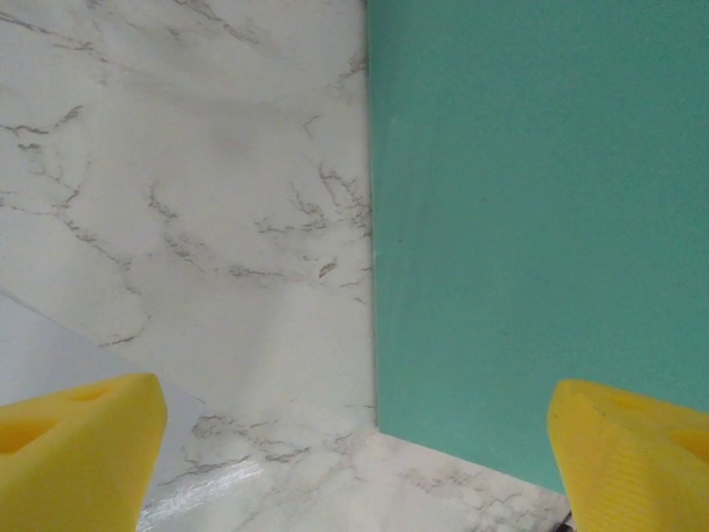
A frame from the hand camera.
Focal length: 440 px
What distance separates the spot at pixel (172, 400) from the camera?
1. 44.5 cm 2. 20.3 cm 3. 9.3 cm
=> 2. 20.3 cm
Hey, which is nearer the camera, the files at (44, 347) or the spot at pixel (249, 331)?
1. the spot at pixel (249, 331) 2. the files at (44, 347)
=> 2. the files at (44, 347)
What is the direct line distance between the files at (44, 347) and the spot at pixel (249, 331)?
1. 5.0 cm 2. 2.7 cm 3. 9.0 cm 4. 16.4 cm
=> 3. 9.0 cm
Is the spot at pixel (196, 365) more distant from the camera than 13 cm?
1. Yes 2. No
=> 1. Yes
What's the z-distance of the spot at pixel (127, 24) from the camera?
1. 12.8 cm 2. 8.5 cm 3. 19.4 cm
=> 3. 19.4 cm
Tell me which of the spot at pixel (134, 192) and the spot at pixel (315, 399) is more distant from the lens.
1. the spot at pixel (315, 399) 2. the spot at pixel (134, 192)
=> 1. the spot at pixel (315, 399)
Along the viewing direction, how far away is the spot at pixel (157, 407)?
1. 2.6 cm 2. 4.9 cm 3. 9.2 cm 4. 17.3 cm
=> 3. 9.2 cm
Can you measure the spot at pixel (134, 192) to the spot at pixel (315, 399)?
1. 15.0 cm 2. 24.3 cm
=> 1. 15.0 cm
